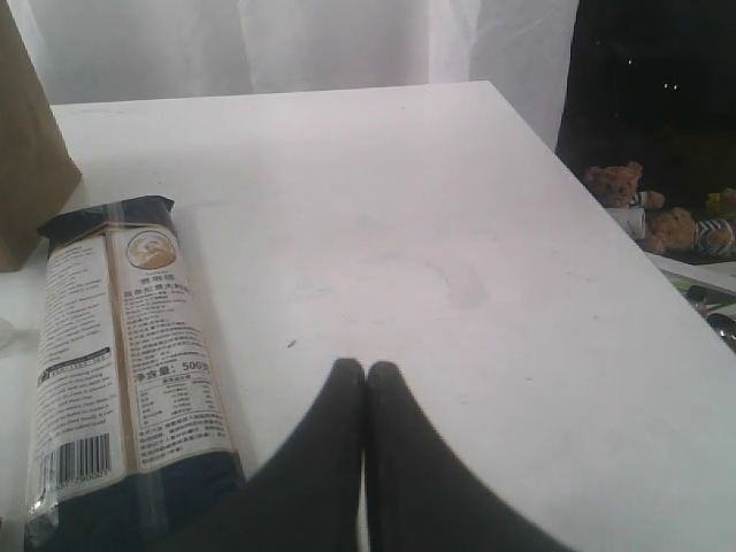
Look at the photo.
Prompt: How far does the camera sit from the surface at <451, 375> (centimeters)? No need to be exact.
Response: I'd say 33 cm.

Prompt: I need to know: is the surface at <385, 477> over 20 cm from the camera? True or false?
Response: False.

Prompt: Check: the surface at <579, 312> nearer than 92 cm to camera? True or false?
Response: True.

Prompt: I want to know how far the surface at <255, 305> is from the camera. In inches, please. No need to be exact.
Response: Roughly 15 in from the viewpoint.

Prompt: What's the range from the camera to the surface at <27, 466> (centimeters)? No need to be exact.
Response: 29 cm.

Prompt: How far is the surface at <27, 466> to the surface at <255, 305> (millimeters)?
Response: I get 154 mm.

